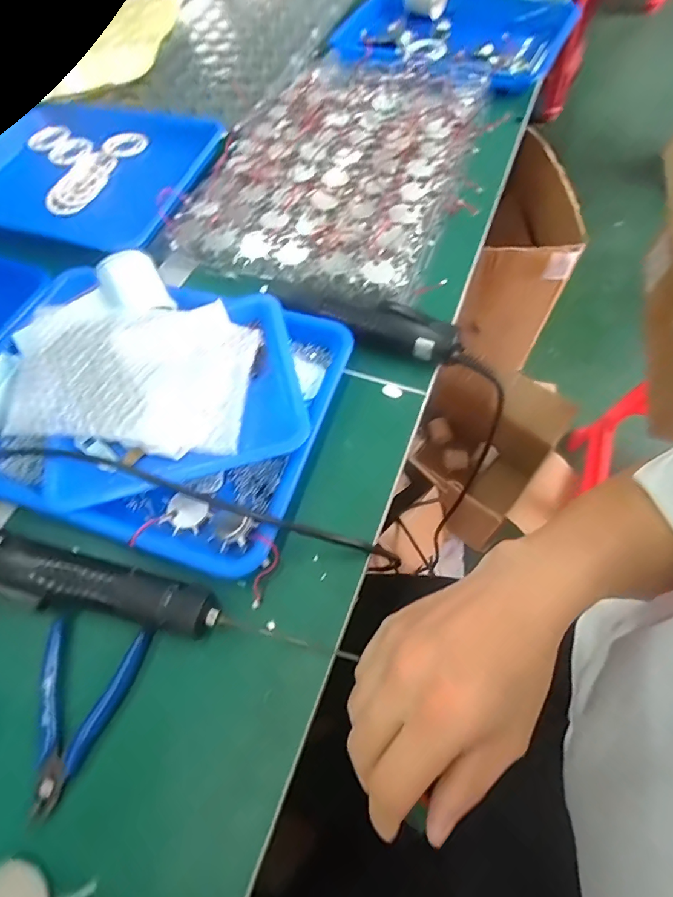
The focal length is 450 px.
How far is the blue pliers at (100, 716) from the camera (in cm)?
31.5
